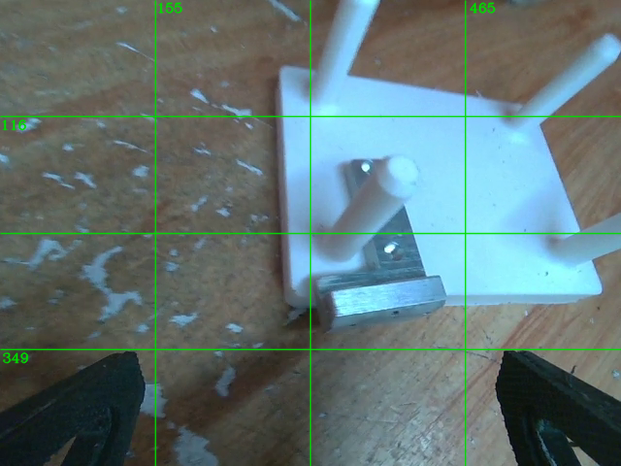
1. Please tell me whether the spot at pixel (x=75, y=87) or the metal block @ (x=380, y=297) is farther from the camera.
spot at pixel (x=75, y=87)
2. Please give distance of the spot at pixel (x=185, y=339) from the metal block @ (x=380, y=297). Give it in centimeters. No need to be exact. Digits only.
7
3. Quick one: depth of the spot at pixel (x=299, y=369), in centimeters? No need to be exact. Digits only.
15
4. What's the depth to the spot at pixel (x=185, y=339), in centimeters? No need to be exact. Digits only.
14
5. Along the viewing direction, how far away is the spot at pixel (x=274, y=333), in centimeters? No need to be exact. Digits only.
15
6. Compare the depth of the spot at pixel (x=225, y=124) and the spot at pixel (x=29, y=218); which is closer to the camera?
spot at pixel (x=29, y=218)
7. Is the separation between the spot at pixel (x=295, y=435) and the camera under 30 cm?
yep
